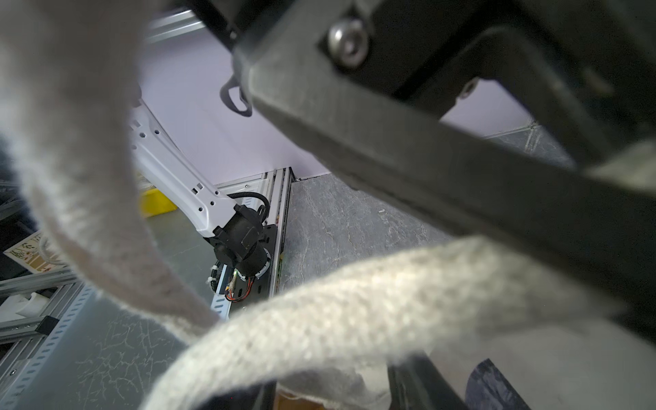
point (322, 262)/point (217, 222) farther from lens:
Point (322, 262).
point (206, 163)/point (272, 243) farther from lens:
Point (206, 163).
point (148, 367)/point (579, 391) farther from lens:
Point (148, 367).
